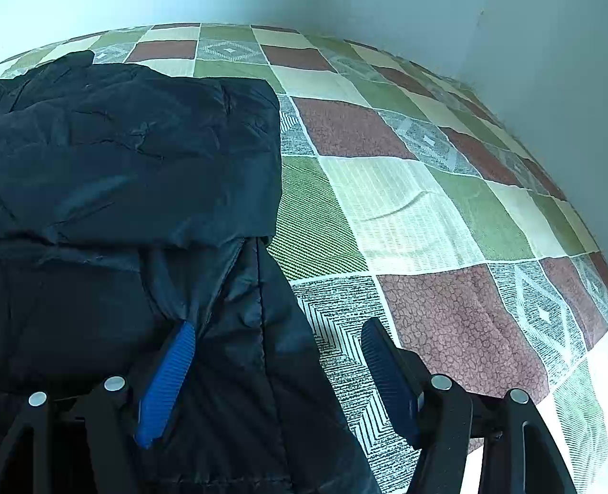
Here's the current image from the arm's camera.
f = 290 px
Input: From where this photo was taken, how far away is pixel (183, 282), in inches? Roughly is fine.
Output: Roughly 4 inches.
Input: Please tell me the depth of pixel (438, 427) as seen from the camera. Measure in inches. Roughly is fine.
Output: Roughly 2 inches.
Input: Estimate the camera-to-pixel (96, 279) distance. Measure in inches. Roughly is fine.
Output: Roughly 4 inches.
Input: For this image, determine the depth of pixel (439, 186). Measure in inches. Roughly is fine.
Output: Roughly 10 inches.
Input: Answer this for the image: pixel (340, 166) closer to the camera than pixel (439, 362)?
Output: No.
